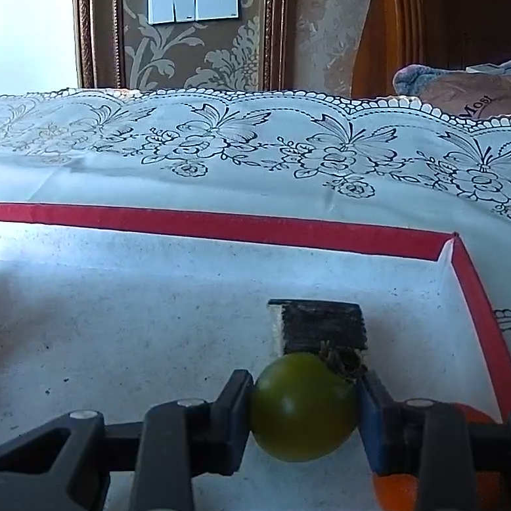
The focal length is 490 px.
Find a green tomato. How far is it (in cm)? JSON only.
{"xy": [302, 408], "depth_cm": 12.2}
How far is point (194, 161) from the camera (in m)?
0.363
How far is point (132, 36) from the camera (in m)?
0.742
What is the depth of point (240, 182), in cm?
33.7
